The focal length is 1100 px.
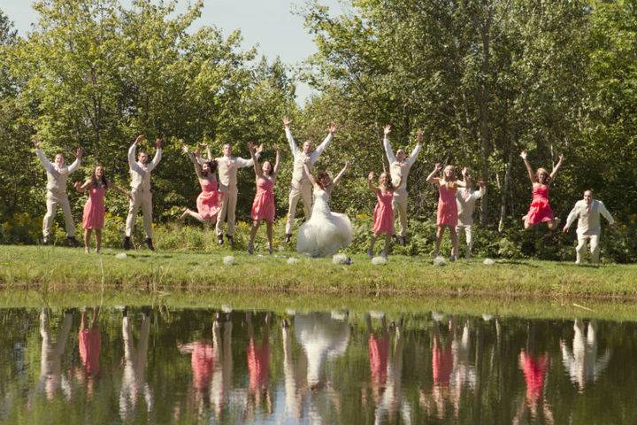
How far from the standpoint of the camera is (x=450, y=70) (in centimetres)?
3194

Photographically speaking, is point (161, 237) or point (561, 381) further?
point (161, 237)

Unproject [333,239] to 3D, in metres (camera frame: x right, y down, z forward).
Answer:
(0.35, 0.61, 24.88)

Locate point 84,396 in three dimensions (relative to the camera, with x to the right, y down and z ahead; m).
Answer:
(-2.45, 1.92, 11.49)

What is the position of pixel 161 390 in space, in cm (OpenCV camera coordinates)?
(-170, 193, 1189)

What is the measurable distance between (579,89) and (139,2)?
2670cm

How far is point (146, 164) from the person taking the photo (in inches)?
1000

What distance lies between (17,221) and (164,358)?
19.8 metres

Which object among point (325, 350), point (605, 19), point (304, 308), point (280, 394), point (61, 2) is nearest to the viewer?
point (280, 394)

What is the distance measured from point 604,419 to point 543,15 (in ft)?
70.3

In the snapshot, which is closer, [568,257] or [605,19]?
[568,257]

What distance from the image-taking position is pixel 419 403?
38.1ft

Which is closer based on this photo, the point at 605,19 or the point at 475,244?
the point at 475,244

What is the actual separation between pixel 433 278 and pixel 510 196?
1057cm

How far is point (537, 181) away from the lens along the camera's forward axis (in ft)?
84.1

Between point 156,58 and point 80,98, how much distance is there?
5.44 m

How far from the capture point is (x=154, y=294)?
2222 centimetres

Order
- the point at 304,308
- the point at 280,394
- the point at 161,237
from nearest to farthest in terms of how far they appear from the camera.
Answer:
the point at 280,394, the point at 304,308, the point at 161,237

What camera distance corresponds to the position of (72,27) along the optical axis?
44406 mm

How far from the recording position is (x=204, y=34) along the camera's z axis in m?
54.2

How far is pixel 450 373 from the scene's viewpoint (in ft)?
44.8

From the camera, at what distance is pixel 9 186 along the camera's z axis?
148ft

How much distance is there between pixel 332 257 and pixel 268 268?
2144 millimetres
